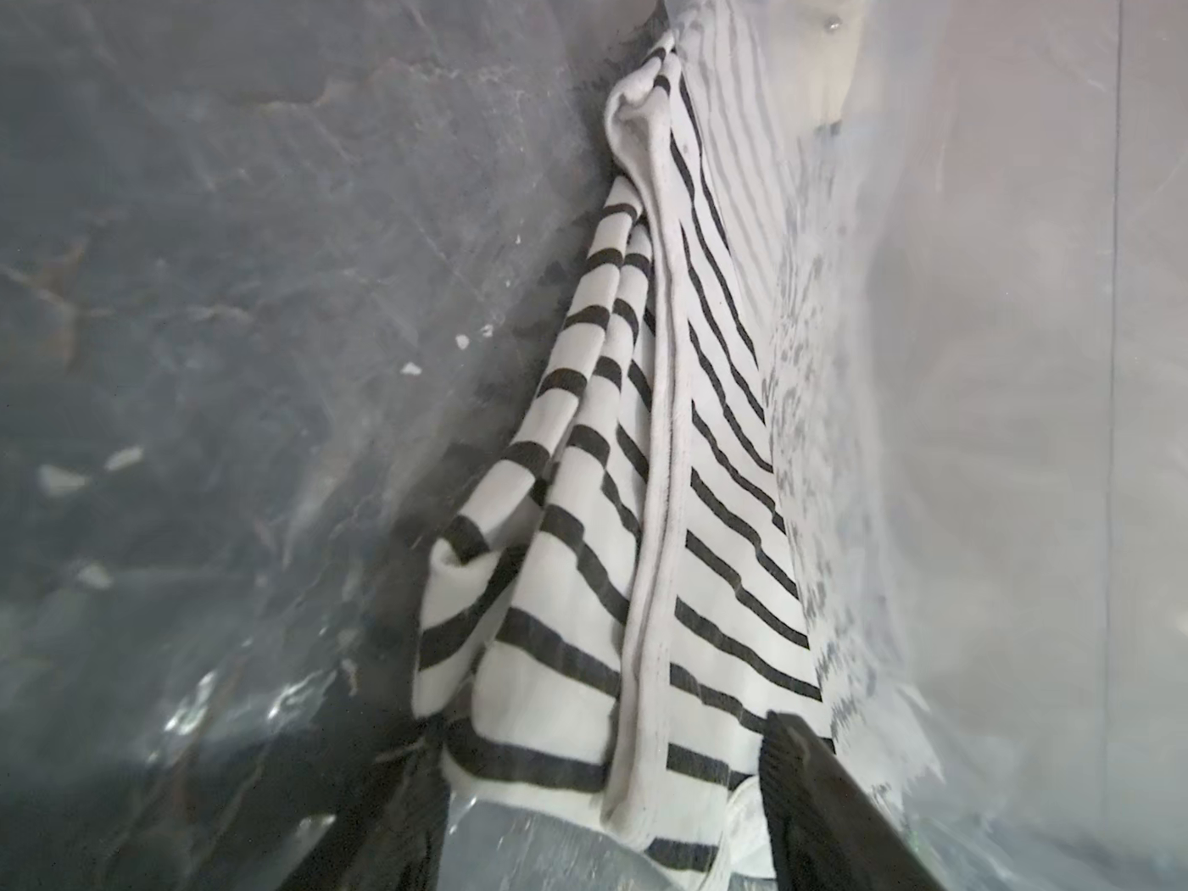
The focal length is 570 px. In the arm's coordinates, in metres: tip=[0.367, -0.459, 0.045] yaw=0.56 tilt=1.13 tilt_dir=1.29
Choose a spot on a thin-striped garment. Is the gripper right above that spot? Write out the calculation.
Thin-striped garment: at (615, 615)
Going straight down, the gripper lands at: (588, 763)
Gap right in the image ≈ 0.010 m
Gap up in the image ≈ 0.022 m
Image right, in the arm's axes = (cos(yaw), sin(yaw)) = (cos(0.56), sin(0.56)) = (0.847, 0.531)
Image up, in the arm's axes = (-sin(yaw), cos(yaw)) = (-0.531, 0.847)
Move = gap right × image right + gap up × image up = 0.010 × (0.847, 0.531) + 0.022 × (-0.531, 0.847) = (-0.003, 0.024) m
New position = tip + move = (0.367, -0.459) + (-0.003, 0.024) = (0.364, -0.435) m
Length of the move = √((-0.003)² + 0.024²) = 0.024 m
Lined up (within 0.02 m)? 0.024 ≥ 0.02, so no
